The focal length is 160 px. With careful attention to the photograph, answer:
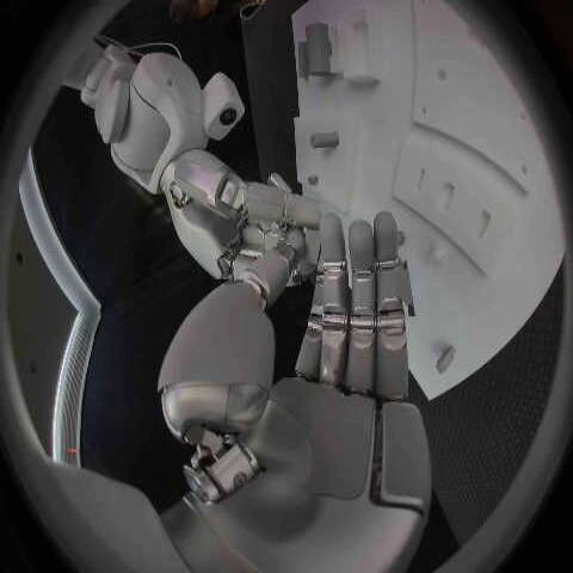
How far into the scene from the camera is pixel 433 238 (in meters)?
0.119

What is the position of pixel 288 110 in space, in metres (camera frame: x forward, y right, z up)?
(0.264, -0.002, 0.293)

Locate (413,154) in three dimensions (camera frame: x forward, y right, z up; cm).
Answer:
(10.5, 11.5, 9.8)

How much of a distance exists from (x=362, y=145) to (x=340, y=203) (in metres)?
0.080

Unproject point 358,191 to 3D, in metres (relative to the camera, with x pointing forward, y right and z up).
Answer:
(0.193, 0.093, 0.102)

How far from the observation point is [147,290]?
102.7cm

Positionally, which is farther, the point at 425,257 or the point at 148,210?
the point at 148,210

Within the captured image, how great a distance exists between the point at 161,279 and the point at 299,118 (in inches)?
53.84

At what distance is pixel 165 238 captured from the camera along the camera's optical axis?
1.058 metres

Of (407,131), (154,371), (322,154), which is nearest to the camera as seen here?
(407,131)

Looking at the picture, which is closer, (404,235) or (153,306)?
(404,235)

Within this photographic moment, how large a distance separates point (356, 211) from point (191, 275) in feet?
3.863

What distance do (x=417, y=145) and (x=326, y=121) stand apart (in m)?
0.128

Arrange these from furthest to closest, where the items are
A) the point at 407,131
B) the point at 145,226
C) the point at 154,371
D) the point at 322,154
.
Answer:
the point at 145,226, the point at 154,371, the point at 322,154, the point at 407,131

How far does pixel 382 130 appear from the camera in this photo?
0.407 ft

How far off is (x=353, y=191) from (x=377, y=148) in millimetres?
65

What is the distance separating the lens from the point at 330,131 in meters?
0.179

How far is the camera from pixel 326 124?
0.179 meters

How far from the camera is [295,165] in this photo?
1.093 ft

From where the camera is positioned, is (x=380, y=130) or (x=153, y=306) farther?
(x=153, y=306)

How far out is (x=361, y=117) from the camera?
139mm

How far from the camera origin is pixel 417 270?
15.0cm

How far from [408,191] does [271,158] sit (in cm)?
44.1
